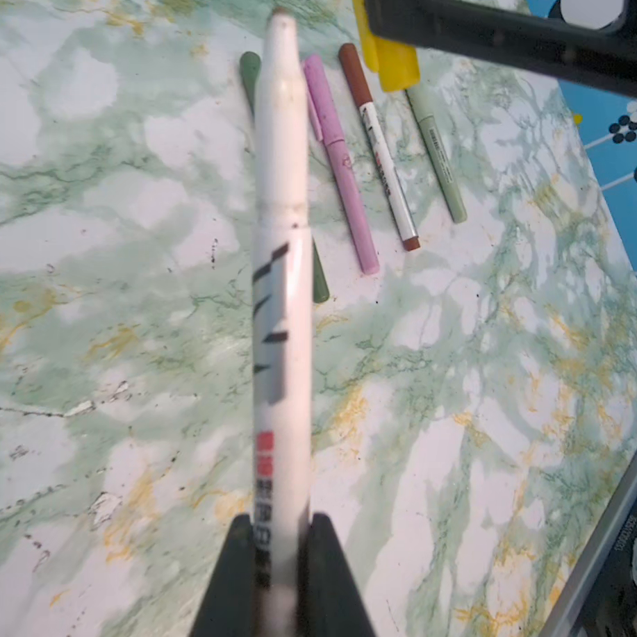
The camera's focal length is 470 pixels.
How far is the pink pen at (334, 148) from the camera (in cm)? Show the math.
True span ~ 13.2 cm
Edge pixels: (307, 59), (372, 273)
Span in pixels = sqrt((372 - 307)**2 + (273 - 59)**2) = 224 px
Distance from the camera = focal length * true span / span in pixels = 470 * 13.2 / 224 = 27.7 cm
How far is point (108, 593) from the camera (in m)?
0.169
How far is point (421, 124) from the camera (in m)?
0.363
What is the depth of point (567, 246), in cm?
46.7
